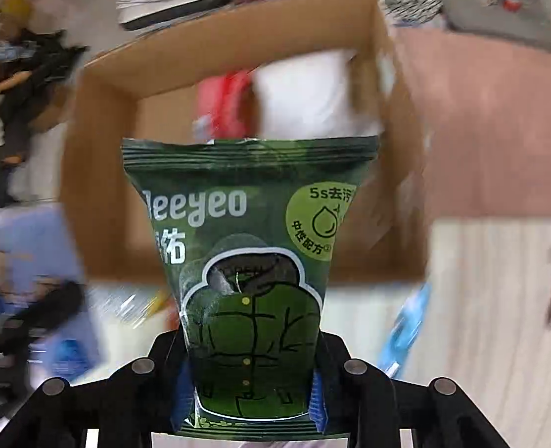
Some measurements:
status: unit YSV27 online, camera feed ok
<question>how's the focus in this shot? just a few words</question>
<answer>sharp up close, blurry background</answer>
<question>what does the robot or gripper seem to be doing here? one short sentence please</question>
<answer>it seems to be moving a packet to or from an open cardboard box.</answer>
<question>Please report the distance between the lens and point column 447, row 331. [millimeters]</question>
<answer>280</answer>
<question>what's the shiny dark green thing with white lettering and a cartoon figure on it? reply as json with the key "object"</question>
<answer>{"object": "plastic packet"}</answer>
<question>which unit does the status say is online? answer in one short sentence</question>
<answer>the unit online is YSV27.</answer>
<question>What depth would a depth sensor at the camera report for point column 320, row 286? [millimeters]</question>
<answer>83</answer>
